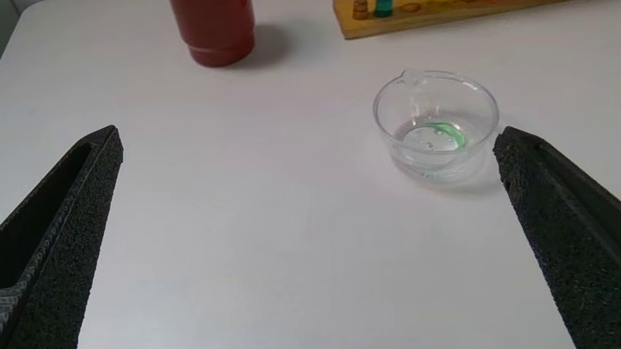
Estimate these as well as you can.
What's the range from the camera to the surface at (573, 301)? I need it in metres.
0.099 m.

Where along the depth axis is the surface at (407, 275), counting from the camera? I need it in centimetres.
32.6 cm.

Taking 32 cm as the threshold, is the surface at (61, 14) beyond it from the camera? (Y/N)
Y.

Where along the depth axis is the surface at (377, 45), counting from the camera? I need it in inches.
19.2 in.

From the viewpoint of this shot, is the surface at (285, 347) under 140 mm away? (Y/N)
N.

